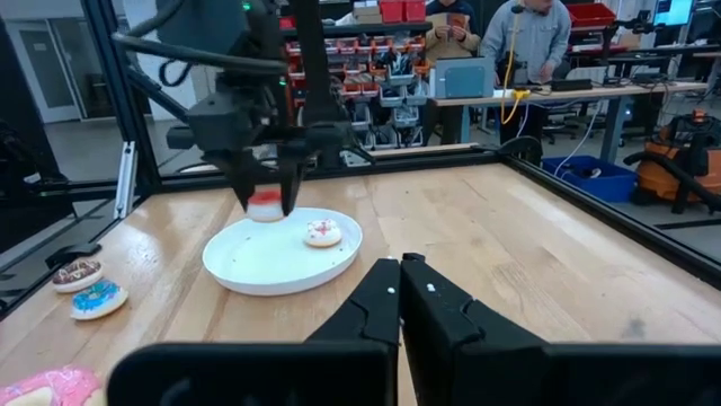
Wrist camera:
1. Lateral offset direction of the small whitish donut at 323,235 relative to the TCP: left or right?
left
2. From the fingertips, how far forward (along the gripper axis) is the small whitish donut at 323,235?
33.3 cm
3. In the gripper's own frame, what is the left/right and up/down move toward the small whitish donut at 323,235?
left by 6.1 cm and down by 14.8 cm
